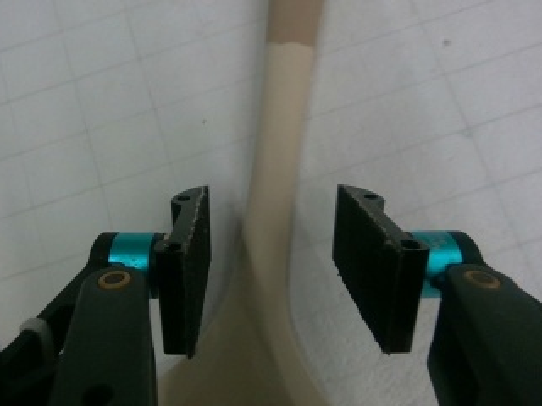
[INFO] the surface at (202, 381) camera distance: 109 mm
[INFO] lens-to-surface at (4, 190) distance: 114 mm
[INFO] the surface at (271, 235)–the surface at (346, 19) distance: 79 mm
